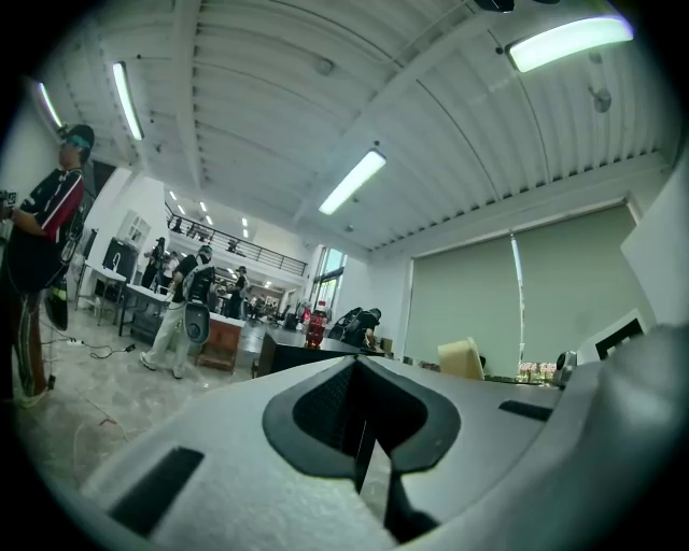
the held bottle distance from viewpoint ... Not found.
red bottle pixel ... 314,323
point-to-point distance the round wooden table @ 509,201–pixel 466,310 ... Not in view.
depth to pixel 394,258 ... 10.0 feet.
